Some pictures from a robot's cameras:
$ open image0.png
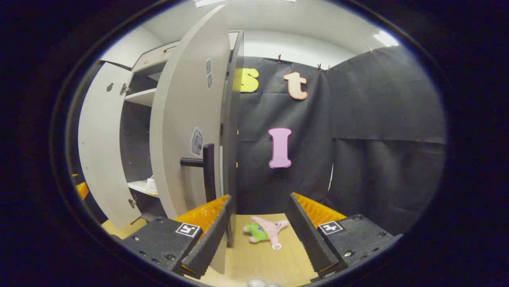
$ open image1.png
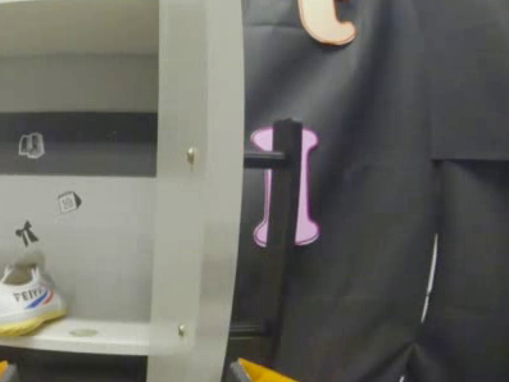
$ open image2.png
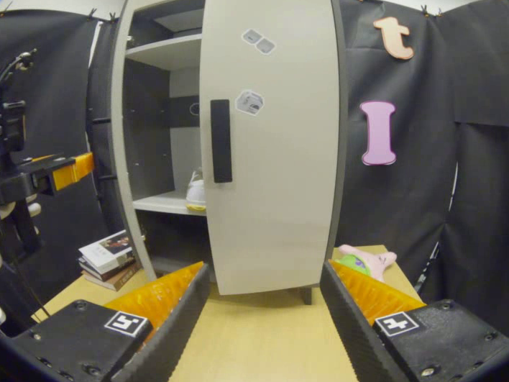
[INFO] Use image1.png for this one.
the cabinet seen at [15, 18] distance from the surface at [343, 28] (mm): 822
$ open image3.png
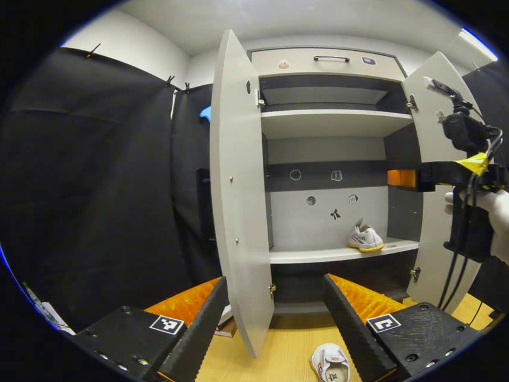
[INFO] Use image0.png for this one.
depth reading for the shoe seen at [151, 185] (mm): 333
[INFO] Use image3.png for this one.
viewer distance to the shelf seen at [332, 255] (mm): 421
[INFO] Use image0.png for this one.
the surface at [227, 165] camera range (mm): 332
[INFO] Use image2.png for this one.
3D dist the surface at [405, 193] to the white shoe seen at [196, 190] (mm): 941
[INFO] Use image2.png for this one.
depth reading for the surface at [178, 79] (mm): 676
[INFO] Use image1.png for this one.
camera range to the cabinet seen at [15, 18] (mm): 413
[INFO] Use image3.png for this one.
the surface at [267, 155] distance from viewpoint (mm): 685
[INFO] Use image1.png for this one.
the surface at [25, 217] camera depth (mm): 626
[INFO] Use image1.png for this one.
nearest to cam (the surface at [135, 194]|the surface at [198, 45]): surface at [198, 45]
